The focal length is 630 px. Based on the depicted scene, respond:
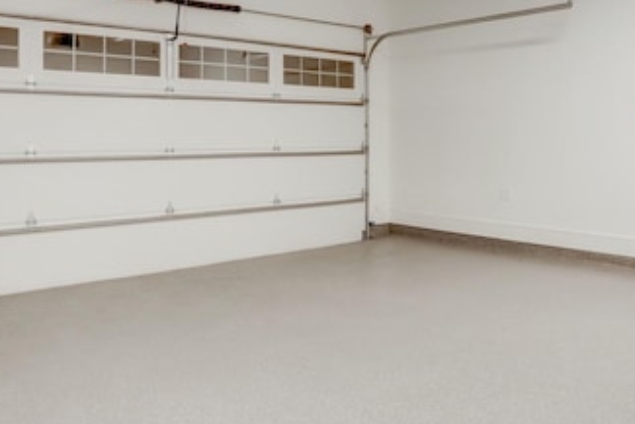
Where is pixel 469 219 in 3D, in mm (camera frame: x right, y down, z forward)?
(1685, 71, 6878)

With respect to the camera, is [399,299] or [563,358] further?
[399,299]

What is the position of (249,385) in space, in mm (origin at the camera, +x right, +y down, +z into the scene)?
(-320, 817, 3119)

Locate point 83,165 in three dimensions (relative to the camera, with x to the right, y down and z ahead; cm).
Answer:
(-195, -41, 531)

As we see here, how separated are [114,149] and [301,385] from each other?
3.18m

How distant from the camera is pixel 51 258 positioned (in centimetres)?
523

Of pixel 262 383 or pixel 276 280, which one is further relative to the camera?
pixel 276 280

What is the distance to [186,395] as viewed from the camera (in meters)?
3.01

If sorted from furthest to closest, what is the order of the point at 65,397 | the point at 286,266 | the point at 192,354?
the point at 286,266, the point at 192,354, the point at 65,397

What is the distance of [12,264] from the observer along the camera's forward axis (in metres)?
5.05

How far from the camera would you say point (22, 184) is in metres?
5.03

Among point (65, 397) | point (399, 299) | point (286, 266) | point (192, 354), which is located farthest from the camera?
point (286, 266)

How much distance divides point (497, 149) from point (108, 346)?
442 centimetres

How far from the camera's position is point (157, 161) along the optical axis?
571 cm

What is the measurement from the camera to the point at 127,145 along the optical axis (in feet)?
18.1

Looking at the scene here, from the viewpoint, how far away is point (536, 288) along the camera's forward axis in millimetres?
4953

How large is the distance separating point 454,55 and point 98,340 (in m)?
4.83

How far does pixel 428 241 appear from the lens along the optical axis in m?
7.29

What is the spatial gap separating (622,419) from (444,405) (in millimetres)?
736

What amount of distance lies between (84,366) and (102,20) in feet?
10.2

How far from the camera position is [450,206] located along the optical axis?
7070 mm

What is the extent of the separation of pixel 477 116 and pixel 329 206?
6.28 ft

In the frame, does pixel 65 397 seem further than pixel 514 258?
No
